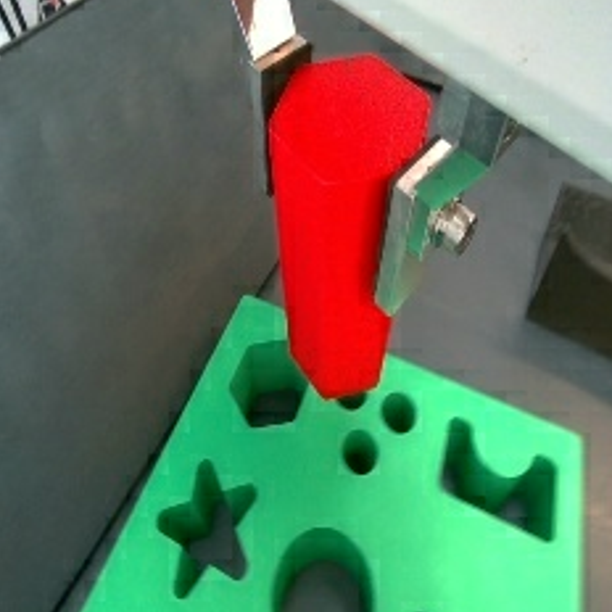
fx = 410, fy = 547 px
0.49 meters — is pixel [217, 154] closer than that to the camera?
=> Yep.
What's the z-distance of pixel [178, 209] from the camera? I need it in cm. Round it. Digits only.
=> 32
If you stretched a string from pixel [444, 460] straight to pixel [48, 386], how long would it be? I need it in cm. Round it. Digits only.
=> 26
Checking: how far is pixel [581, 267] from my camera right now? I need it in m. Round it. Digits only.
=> 0.30
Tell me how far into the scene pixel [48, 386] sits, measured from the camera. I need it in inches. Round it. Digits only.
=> 10
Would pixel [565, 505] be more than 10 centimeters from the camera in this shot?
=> Yep.
